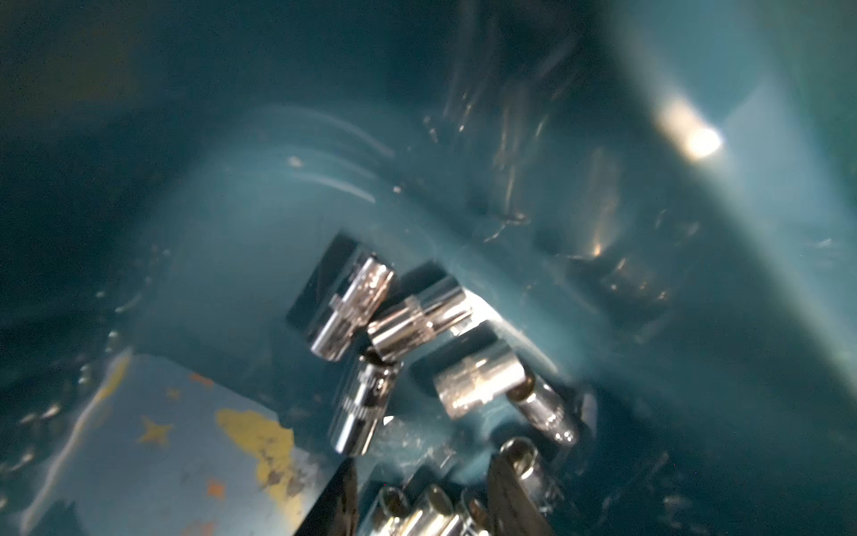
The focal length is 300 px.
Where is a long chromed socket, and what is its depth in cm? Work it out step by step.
Position in the image: (489, 371)
Endpoints: (440, 400), (517, 357)
Apparent size = sqrt((517 - 440)^2 + (400 - 357)^2) = 88 px
Physical size ≈ 2.6 cm
Depth = focal length * physical size / apparent size = 300 * 2.6 / 88 = 8.9 cm
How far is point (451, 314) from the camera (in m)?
0.082
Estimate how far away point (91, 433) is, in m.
0.077
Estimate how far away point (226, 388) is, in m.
0.080
